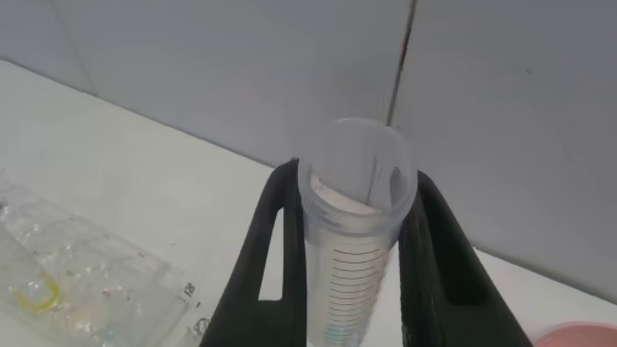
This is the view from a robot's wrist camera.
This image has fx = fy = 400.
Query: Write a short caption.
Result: A graduated clear tube held between black gripper fingers.
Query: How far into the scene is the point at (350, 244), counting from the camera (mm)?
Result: Approximately 109 mm
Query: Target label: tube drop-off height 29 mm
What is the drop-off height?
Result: 29 mm
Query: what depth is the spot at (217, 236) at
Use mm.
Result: Approximately 403 mm
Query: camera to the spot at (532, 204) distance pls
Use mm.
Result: Approximately 330 mm
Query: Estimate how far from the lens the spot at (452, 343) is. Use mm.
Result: Approximately 69 mm
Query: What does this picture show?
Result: A black gripper holds a clear tube with graduation lines above a white surface.
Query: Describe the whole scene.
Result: Two black gripper fingers hold a clear, graduated tube upright in the middle of the view. A clear plastic item with a yellow ring-shaped mark lies on the white surface at the left, and part of a pink rounded object shows at the lower right. A plain grey panelled wall with a dark vertical seam is behind.
